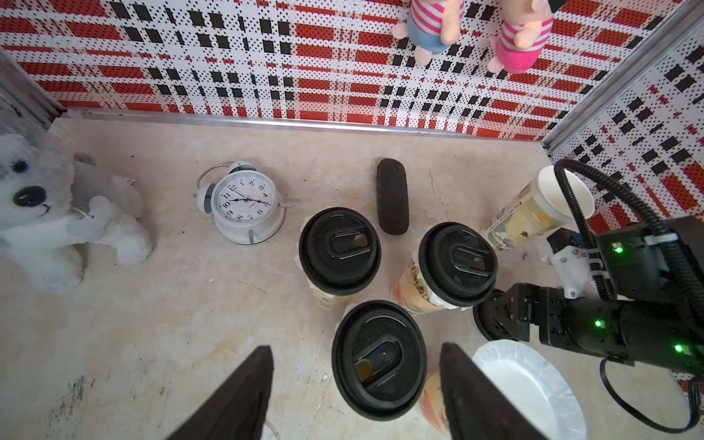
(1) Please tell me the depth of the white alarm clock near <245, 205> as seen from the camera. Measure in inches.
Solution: 16.1 in.
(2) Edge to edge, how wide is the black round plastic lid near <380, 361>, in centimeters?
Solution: 8.2 cm.
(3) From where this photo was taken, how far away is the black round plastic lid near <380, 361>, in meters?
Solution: 0.212 m.
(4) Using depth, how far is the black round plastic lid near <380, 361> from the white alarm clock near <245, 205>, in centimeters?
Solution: 31.3 cm.
